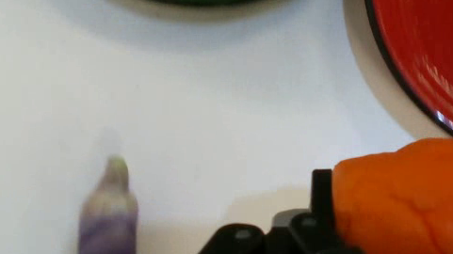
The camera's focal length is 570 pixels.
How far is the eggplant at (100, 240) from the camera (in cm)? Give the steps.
Real size ≈ 2.9 cm
Edge pixels: (78, 240), (135, 241)
Size in pixels = √((135 − 78)² + (241 − 240)²) = 57 px
Distance from the camera = focal length × real size / size in pixels = 570 × 2.9 / 57 = 29.0 cm
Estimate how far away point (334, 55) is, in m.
0.355
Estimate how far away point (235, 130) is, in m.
0.346
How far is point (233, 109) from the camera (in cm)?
34.8
